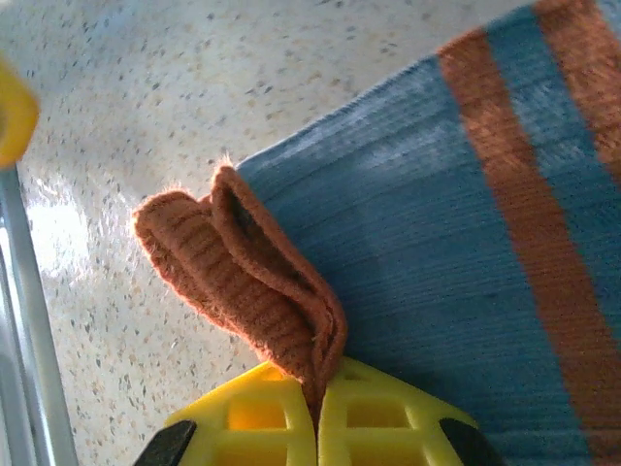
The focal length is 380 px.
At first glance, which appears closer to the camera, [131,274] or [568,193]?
[568,193]

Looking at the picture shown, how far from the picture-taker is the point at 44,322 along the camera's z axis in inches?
7.49

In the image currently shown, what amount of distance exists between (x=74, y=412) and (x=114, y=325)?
0.170ft

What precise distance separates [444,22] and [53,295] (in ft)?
0.662

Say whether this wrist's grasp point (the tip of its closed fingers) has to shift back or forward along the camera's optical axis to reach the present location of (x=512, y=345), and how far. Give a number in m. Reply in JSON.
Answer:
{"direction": "back", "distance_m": 0.017}

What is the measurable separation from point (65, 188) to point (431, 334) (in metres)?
0.183

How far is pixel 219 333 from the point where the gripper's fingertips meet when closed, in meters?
0.047

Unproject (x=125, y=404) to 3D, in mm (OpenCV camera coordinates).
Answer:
(-75, 68, 152)

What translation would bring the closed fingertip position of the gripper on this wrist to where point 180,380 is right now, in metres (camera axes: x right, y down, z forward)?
(-0.048, 0.017, 0.043)

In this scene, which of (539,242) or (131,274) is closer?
(539,242)

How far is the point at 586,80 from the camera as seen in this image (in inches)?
2.75

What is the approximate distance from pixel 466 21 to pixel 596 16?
2.7 cm

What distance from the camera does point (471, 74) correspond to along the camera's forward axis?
8.0 centimetres

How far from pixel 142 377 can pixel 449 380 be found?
0.119 metres

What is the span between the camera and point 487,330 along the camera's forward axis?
7.8 cm

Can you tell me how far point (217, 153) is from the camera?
0.130 m

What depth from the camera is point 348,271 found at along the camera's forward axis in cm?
9.3

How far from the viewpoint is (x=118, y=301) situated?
157 millimetres

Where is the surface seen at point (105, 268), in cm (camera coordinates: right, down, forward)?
(-8.9, 1.4, 16.3)

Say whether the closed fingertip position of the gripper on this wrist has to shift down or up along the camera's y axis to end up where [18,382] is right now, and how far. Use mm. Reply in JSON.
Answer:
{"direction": "down", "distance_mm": 43}

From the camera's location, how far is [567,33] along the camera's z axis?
2.83 inches

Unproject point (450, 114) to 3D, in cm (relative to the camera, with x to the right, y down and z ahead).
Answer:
(3.0, -2.7, 8.2)

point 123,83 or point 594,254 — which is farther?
point 123,83

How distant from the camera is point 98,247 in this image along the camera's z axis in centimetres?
16.6

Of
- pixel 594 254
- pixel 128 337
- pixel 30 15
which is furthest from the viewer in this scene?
pixel 30 15

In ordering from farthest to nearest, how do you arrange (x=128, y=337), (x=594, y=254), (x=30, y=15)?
(x=30, y=15), (x=128, y=337), (x=594, y=254)
